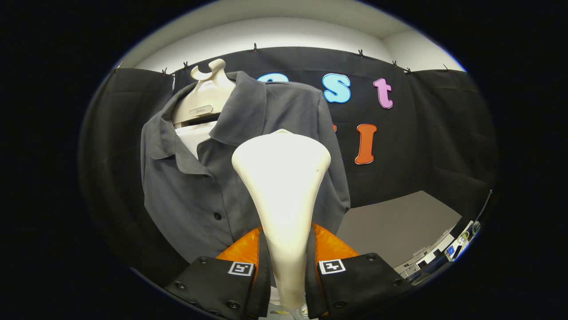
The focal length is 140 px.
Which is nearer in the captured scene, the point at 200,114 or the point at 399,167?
the point at 200,114

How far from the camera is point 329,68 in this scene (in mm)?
781

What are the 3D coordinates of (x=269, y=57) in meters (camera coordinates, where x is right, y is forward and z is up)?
(-0.136, 0.743, 0.862)

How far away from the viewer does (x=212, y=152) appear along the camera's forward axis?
206 millimetres

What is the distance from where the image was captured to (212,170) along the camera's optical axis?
21.0 centimetres

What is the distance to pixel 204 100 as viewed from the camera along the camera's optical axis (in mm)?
208

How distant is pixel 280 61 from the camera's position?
75.9 centimetres

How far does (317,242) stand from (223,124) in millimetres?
197

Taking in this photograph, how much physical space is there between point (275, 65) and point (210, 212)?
3.401 feet

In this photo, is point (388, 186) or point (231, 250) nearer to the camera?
point (231, 250)

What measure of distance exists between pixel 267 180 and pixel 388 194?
4.631 ft

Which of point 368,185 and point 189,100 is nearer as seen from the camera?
point 189,100

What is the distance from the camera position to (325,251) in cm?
8.6

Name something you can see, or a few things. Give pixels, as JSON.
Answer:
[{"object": "white wall", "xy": [284, 38]}]

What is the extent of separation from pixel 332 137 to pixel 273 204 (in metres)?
0.175

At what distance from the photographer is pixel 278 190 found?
0.380 feet

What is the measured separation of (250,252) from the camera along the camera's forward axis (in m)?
0.086

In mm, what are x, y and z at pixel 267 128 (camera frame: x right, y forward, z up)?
(-32, 214, 59)
